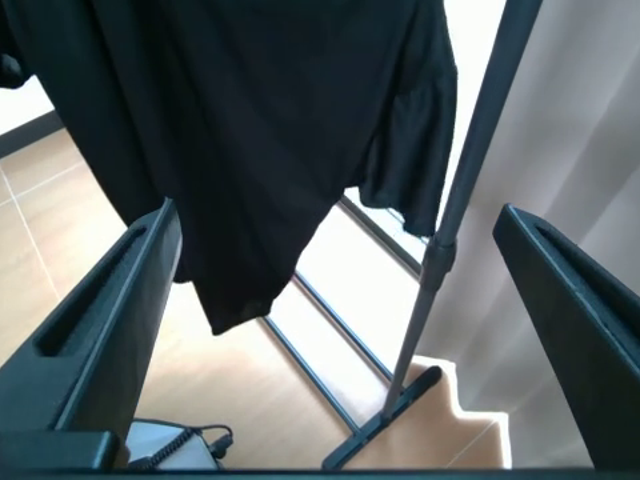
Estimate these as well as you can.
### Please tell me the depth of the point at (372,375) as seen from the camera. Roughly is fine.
116 centimetres

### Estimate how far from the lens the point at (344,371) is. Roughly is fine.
117 centimetres

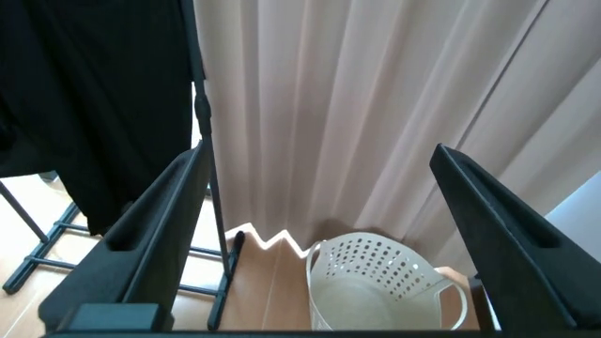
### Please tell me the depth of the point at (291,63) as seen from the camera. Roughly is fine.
76 centimetres

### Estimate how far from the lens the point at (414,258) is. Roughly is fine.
103 centimetres

